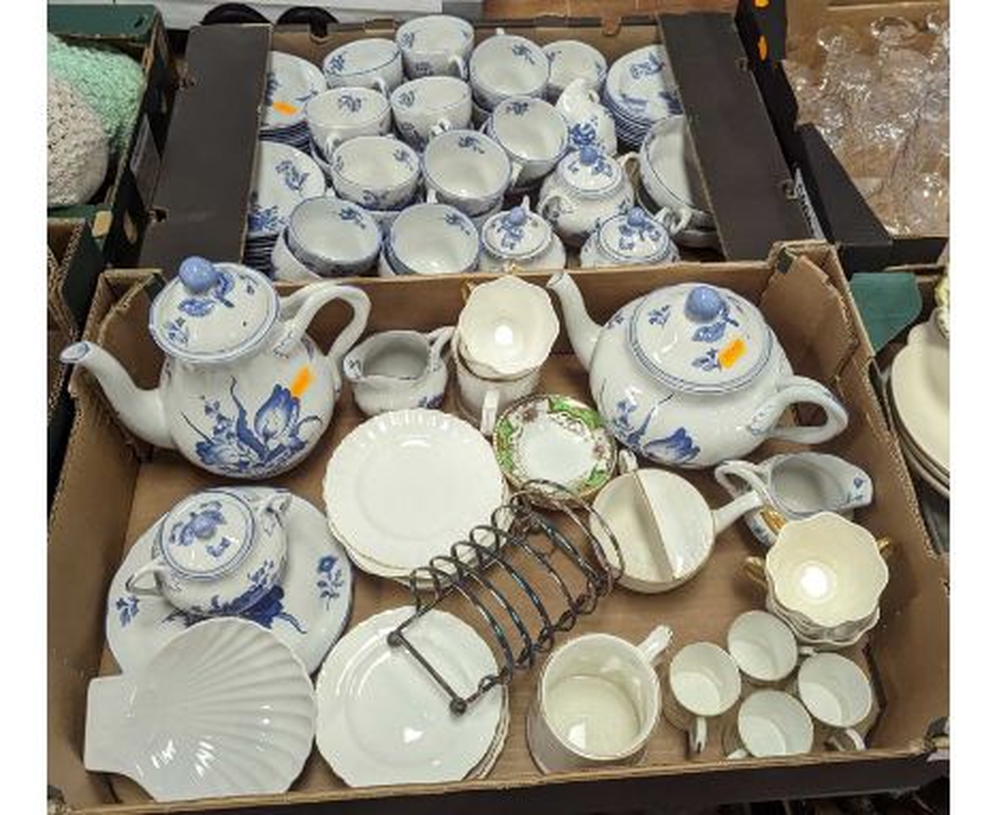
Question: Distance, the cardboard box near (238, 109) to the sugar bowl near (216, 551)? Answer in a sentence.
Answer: It's about 44.0 centimeters.

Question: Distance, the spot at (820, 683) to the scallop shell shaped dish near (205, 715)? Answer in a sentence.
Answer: It's about 44.9 centimeters.

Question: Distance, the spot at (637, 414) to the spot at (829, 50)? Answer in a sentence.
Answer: It's about 57.0 centimeters.

